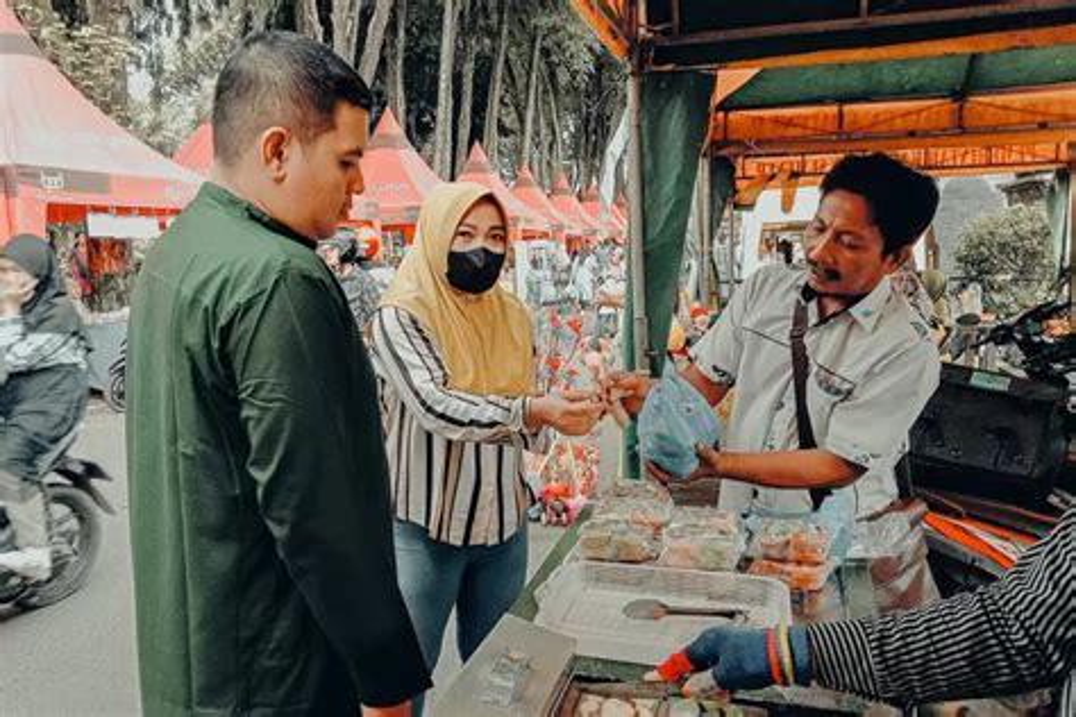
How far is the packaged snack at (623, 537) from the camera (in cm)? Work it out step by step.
Edges: (578, 537), (659, 542)
Real span ≈ 18.7 cm
Span in the image = sqrt((659 - 578)^2 + (542 - 537)^2) = 81 px
Focal length ≈ 840 px
Depth = focal length * real span / span in the image = 840 * 18.7 / 81 = 193.9 cm
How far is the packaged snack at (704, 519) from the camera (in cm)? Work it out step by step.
Edges: (666, 527), (743, 530)
Real span ≈ 18.6 cm
Span in the image = sqrt((743 - 666)^2 + (530 - 527)^2) = 77 px
Depth = focal length * real span / span in the image = 840 * 18.6 / 77 = 202.9 cm
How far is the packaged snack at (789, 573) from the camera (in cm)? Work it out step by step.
Edges: (747, 569), (829, 574)
Real span ≈ 17.9 cm
Span in the image = sqrt((829 - 747)^2 + (574 - 569)^2) = 82 px
Depth = focal length * real span / span in the image = 840 * 17.9 / 82 = 183.4 cm
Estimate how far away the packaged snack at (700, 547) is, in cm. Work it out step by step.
Edges: (660, 543), (743, 551)
Real span ≈ 18.5 cm
Span in the image = sqrt((743 - 660)^2 + (551 - 543)^2) = 83 px
Depth = focal length * real span / span in the image = 840 * 18.5 / 83 = 187.2 cm
